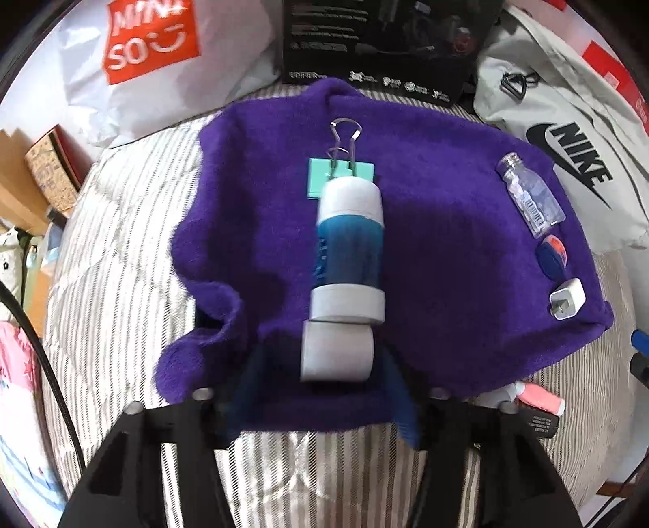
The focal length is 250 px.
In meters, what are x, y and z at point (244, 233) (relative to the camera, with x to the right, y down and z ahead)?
(-0.044, -0.028, 0.138)

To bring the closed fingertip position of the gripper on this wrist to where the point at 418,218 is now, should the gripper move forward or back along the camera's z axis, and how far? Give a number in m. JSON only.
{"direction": "forward", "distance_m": 0.026}

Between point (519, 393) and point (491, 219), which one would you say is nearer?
point (519, 393)

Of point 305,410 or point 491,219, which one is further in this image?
point 491,219

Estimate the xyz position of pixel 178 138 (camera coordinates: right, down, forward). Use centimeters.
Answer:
(-13.5, -13.6, 17.8)

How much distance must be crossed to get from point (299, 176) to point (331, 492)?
0.202 metres

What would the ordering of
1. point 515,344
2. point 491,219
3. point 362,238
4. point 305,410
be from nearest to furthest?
point 305,410, point 362,238, point 515,344, point 491,219

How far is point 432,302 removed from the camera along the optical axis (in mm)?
140

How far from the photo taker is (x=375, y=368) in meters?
0.106

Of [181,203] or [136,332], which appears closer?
[136,332]

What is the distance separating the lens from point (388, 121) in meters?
0.162

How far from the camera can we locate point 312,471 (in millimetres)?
111

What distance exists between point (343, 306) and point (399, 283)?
54mm

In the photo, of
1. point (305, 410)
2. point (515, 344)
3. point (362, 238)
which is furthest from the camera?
point (515, 344)

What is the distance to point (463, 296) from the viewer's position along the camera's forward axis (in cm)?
14.2

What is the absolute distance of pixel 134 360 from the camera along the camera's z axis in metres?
0.121

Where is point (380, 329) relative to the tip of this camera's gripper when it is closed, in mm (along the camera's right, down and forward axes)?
(33, -9, 2)

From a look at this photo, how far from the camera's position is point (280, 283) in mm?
137

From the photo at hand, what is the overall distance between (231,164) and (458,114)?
10.94 inches

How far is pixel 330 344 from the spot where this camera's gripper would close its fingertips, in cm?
3.0

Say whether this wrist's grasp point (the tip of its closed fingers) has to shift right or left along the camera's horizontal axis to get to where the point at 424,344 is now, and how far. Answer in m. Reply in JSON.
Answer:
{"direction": "right", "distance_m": 0.060}

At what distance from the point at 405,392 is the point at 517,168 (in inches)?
8.64

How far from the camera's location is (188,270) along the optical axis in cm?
9.9

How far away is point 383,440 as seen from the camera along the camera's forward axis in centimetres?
11.8

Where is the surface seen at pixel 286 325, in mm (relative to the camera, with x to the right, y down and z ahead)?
(-19, 23, 131)

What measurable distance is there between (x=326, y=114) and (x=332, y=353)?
0.161 meters

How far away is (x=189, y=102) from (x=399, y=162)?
19.4 cm
